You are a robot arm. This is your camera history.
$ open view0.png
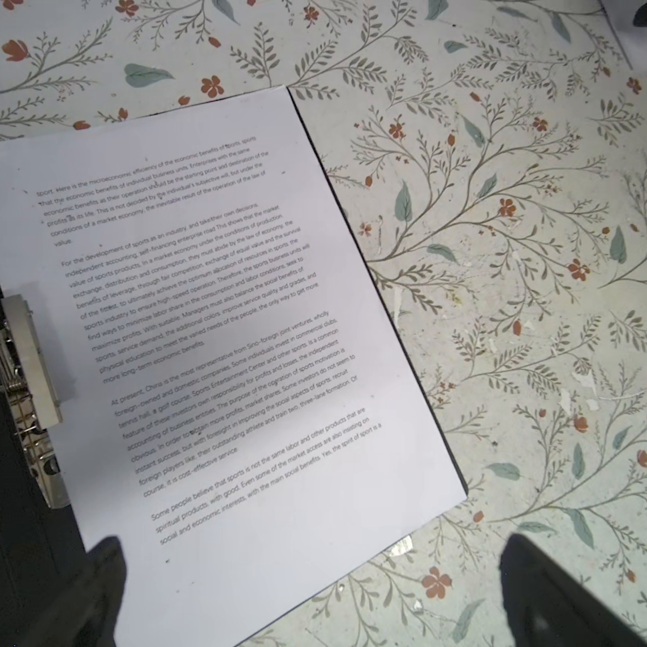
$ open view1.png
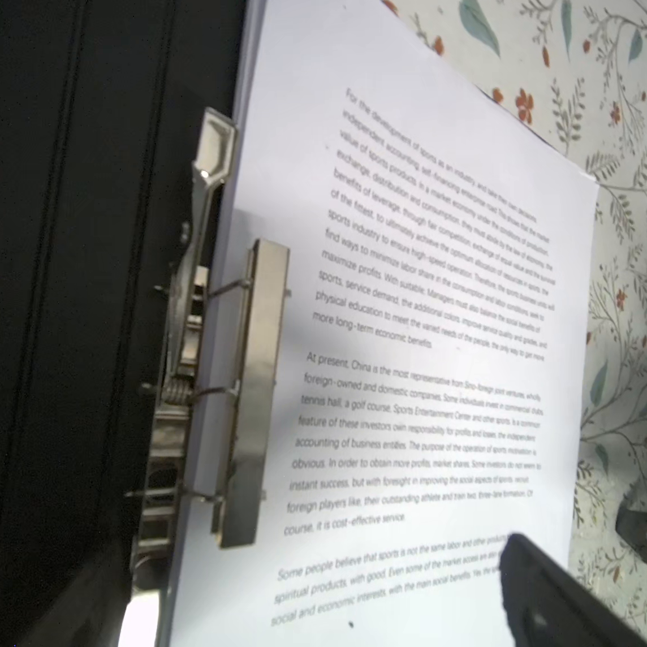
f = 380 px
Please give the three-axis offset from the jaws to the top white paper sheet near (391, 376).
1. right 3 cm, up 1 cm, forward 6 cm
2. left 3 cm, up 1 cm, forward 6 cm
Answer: 1
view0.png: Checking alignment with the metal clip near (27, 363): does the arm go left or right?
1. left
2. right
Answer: 1
